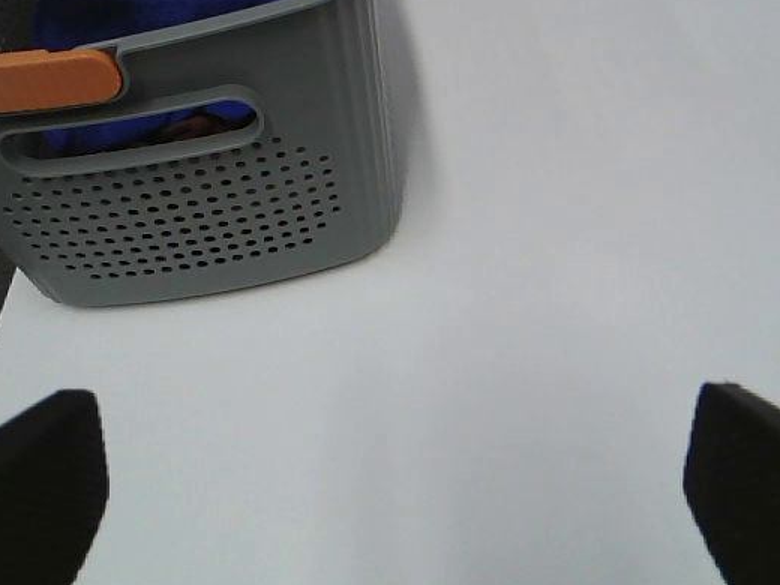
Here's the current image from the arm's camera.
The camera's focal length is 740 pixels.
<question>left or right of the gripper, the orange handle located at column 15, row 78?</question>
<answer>Left</answer>
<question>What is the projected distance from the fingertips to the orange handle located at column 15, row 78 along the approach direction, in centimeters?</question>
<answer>20.9 centimeters</answer>
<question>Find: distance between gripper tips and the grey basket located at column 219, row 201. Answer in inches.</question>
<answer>11.3 inches</answer>
